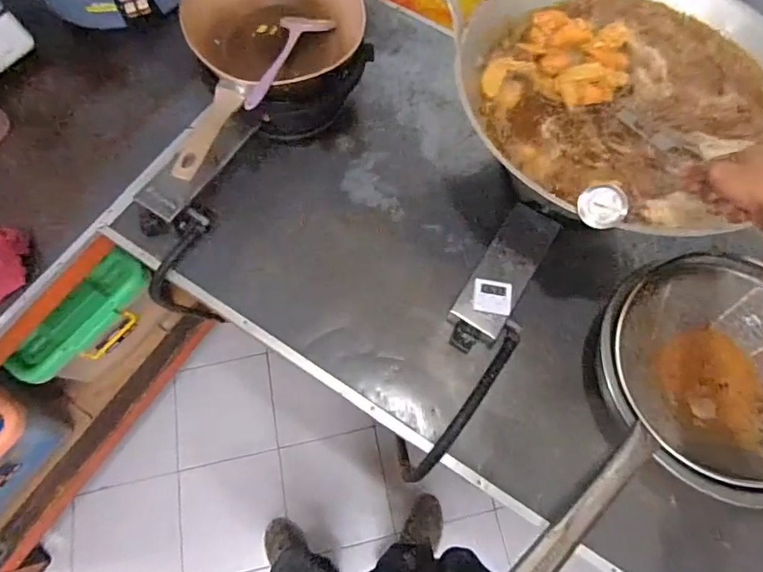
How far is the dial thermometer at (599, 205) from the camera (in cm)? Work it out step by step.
Edge pixels: (576, 207), (629, 207)
True span ~ 6.2 cm
Span in the image = 629 - 576 = 53 px
Focal length ~ 480 px
Depth = focal length * true span / span in the image = 480 * 6.2 / 53 = 56.2 cm
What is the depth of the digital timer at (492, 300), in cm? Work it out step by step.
Edge pixels: (472, 294), (512, 301)
True span ~ 6.4 cm
Span in the image = sqrt((512 - 472)**2 + (301 - 294)**2) = 41 px
Depth = focal length * true span / span in the image = 480 * 6.4 / 41 = 74.9 cm
